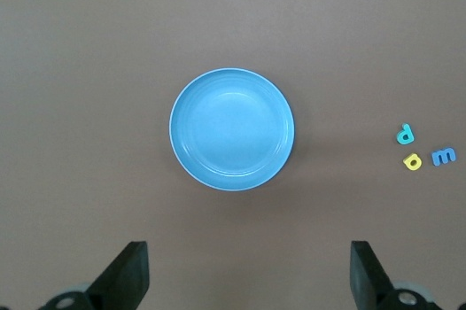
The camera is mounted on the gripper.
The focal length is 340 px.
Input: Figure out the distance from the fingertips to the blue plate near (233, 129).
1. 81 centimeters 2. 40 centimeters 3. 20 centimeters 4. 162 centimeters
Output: 2
